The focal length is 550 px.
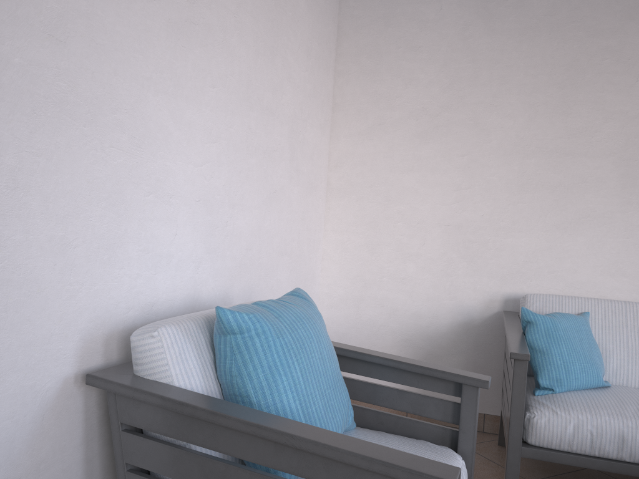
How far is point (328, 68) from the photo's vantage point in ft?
9.81

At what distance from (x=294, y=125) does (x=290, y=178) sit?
0.80 ft

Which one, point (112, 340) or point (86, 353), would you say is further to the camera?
point (112, 340)

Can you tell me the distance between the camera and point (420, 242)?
2971mm

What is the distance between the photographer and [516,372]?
6.78 ft

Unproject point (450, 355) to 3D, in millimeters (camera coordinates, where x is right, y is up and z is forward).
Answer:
(692, -616, 2929)

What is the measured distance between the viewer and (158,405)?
1.15m

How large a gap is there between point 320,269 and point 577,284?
1.33m

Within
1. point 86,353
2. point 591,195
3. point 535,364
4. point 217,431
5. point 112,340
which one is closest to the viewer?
point 217,431

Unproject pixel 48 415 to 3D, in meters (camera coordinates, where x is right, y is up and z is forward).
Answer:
(-0.58, -0.38, 1.18)

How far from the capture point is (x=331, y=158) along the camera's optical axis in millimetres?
3111

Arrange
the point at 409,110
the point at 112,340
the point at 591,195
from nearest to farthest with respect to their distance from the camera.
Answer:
1. the point at 112,340
2. the point at 591,195
3. the point at 409,110

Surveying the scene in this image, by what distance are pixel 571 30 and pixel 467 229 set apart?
1111 millimetres

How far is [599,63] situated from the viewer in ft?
8.94

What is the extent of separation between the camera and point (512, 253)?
2841 mm

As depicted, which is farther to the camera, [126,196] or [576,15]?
[576,15]

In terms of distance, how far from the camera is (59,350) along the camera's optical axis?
120 centimetres

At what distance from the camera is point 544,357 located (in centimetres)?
226

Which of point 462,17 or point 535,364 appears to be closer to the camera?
point 535,364

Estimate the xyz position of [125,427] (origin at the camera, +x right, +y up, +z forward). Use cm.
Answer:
(-43, -42, 122)

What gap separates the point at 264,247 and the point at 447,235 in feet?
3.65

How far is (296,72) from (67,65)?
146 centimetres

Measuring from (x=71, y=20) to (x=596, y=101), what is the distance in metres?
2.46
